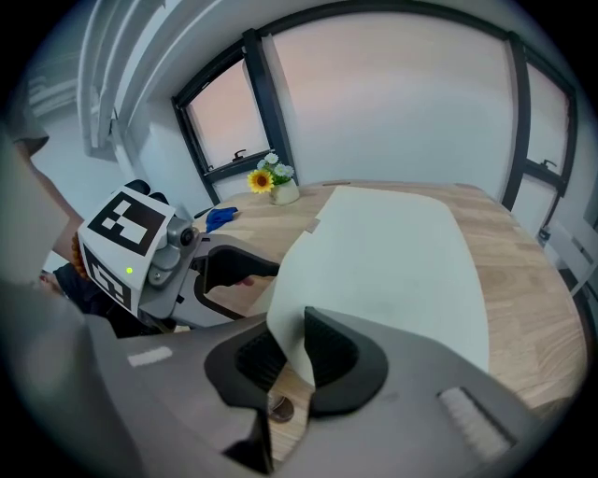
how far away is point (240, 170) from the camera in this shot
roughly 40.2 inches
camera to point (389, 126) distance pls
roughly 23.0 inches
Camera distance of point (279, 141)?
roughly 30.1 inches
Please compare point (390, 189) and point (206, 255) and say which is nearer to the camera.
point (206, 255)
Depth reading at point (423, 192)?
roughly 15.3 inches
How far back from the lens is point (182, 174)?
roughly 37.8 inches
